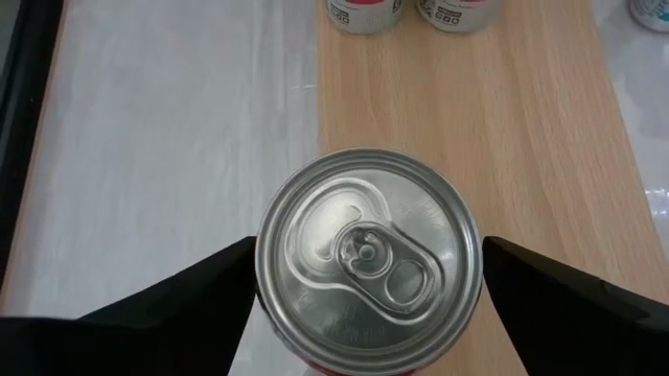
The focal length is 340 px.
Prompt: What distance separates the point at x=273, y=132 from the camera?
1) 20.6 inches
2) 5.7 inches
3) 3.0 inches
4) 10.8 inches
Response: 4

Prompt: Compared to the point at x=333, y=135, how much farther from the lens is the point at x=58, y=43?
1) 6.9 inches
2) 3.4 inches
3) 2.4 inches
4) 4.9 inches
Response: 2

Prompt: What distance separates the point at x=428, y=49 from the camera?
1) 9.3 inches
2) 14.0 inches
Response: 1

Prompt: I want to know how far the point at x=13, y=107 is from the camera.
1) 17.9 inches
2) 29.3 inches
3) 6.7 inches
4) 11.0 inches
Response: 4

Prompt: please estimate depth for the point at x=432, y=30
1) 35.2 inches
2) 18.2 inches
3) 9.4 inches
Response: 3

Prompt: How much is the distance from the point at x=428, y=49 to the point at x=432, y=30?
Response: 0.6 inches

